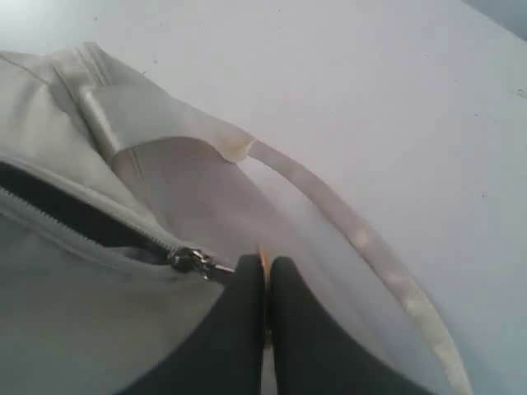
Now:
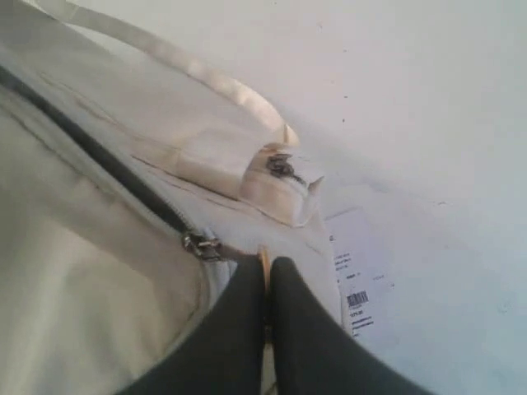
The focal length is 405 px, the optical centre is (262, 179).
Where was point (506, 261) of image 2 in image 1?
out of view
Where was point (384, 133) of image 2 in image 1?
out of view
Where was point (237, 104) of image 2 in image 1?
[404, 311]
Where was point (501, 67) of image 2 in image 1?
out of view
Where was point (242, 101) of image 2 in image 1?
[411, 312]
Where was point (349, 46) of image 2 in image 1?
out of view
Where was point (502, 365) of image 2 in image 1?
out of view
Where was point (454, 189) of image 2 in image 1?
out of view
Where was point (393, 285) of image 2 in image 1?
out of view
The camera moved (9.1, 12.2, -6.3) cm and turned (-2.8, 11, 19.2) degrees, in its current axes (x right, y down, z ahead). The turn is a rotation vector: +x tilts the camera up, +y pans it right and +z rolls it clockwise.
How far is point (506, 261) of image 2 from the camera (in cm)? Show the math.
Same point in image 1: out of view, so can't triangulate
Estimated depth ≈ 33.0 cm
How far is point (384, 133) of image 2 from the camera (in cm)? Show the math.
Same point in image 1: out of view, so can't triangulate
Estimated depth ≈ 36.0 cm
